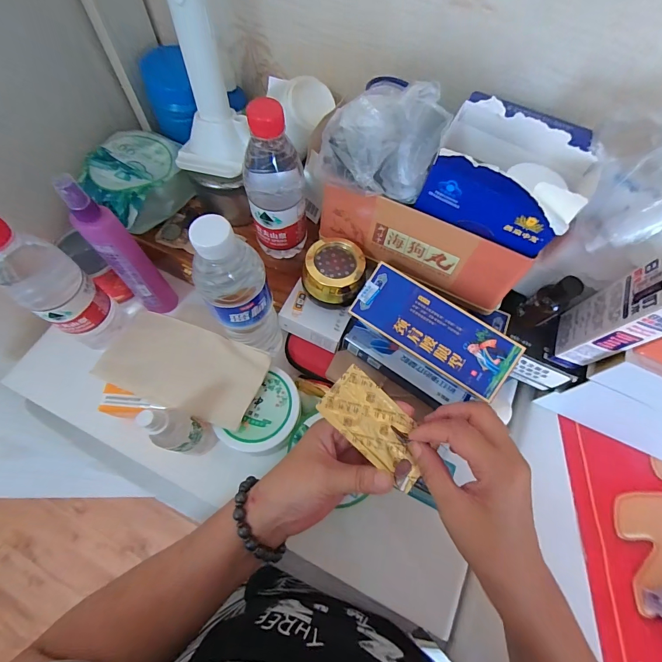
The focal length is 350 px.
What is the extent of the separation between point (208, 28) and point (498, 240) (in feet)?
1.077

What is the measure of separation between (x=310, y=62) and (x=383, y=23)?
3.70 inches

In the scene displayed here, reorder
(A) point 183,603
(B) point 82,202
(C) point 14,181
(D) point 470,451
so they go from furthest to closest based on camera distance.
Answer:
(C) point 14,181 → (B) point 82,202 → (A) point 183,603 → (D) point 470,451

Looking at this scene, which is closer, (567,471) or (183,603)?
(183,603)

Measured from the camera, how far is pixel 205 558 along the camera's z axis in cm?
28.6

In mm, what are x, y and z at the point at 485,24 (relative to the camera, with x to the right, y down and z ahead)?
(128, -255, 293)

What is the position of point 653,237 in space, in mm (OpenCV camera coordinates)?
(251, -73, 274)

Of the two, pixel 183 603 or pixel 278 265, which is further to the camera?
pixel 278 265

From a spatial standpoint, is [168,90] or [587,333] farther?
[168,90]

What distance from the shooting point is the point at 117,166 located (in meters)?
0.407

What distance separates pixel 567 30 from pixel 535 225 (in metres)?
0.156

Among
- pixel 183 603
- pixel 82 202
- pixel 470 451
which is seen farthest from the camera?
pixel 82 202

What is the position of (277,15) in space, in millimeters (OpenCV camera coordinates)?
(-56, -328, 367)

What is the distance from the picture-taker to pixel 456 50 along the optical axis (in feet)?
1.042

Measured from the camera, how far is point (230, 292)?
1.006 feet

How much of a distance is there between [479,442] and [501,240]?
16.7 centimetres

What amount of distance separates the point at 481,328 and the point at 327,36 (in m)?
0.334

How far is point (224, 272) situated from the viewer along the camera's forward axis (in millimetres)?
295

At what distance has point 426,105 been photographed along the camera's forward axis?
25.3 centimetres

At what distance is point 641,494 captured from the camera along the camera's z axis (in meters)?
0.405

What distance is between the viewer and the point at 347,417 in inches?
11.28

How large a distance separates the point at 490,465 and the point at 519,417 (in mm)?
243

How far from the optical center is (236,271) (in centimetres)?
29.9
